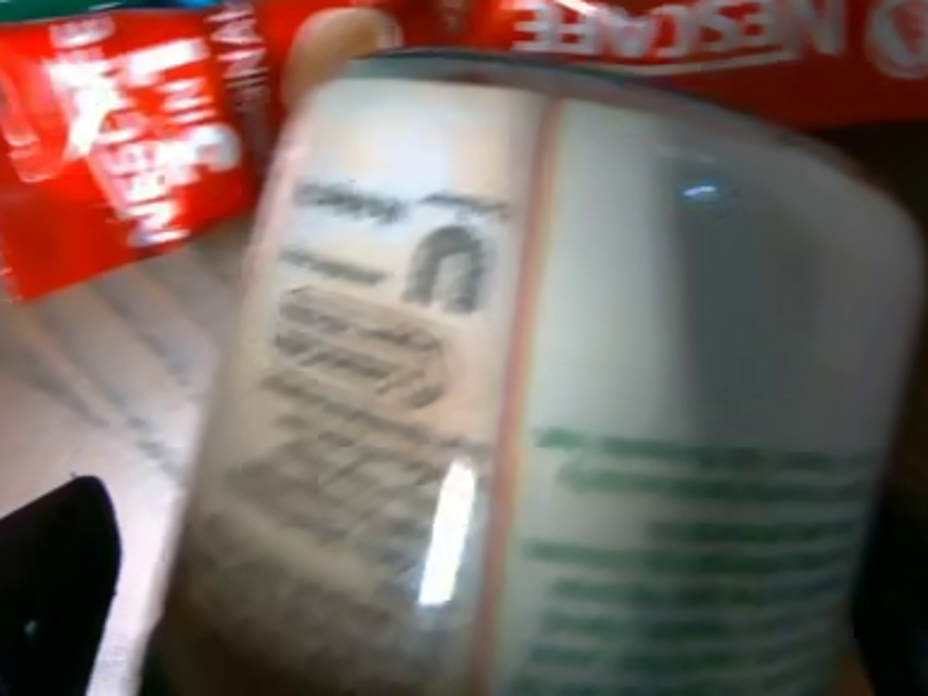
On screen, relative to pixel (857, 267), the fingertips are lower.
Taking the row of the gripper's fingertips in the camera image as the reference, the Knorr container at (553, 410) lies above it.
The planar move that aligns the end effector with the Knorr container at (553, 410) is 1 centimeter to the right and 4 centimeters up.
